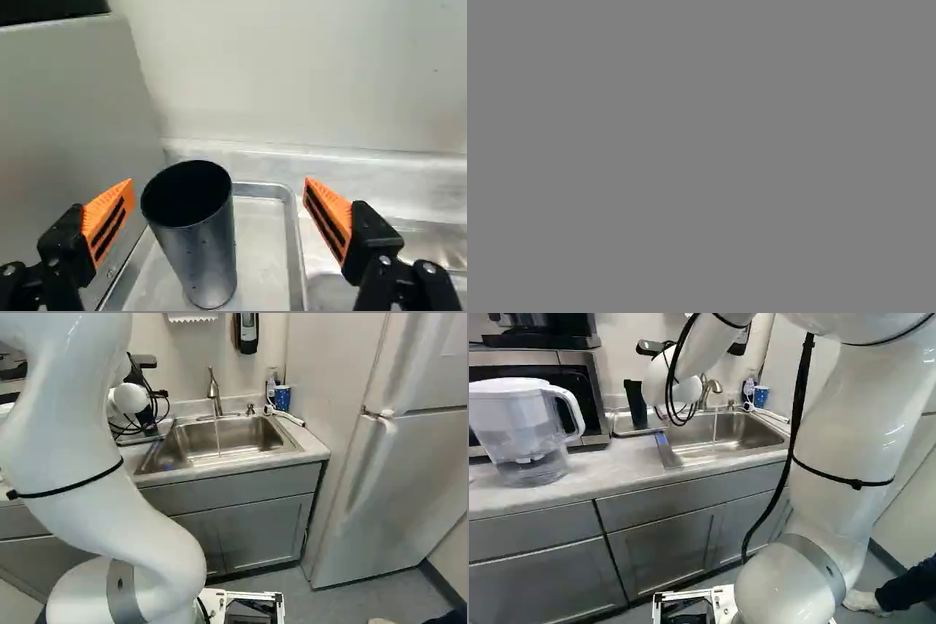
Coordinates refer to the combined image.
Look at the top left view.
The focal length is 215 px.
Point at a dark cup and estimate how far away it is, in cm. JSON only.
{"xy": [211, 256], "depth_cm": 20.1}
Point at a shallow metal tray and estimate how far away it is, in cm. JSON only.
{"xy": [267, 290], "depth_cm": 27.2}
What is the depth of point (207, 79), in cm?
36.7
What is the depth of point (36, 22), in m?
0.178
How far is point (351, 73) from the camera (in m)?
0.306
